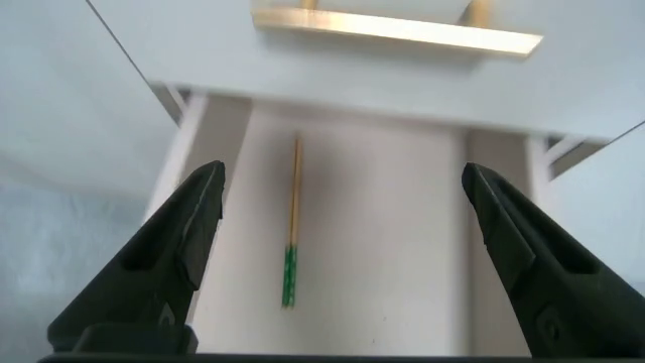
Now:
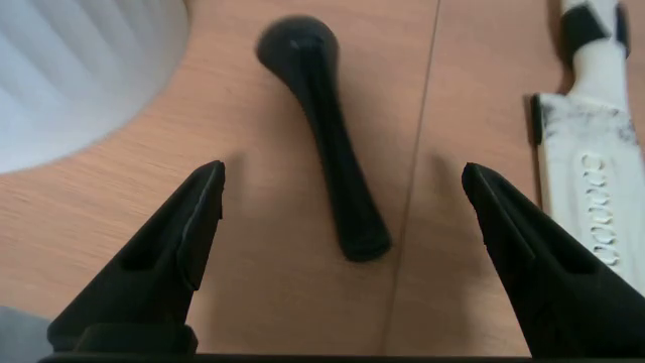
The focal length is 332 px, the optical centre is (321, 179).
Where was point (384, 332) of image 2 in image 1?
out of view
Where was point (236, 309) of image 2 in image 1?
out of view
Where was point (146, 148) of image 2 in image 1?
out of view
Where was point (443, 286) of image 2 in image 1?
out of view
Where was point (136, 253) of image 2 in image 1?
on the gripper
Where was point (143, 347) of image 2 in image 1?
on the gripper
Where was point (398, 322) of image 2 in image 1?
out of view
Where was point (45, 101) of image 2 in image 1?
out of view
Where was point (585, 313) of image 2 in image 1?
on the gripper
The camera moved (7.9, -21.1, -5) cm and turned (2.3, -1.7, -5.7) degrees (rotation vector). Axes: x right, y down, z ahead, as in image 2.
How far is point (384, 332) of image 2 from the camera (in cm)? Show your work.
Match in image 1: out of view, so can't triangulate
Depth by eye ~ 14.3 cm
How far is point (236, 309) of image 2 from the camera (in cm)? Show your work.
Match in image 1: out of view, so can't triangulate
Depth by eye ~ 14.7 cm
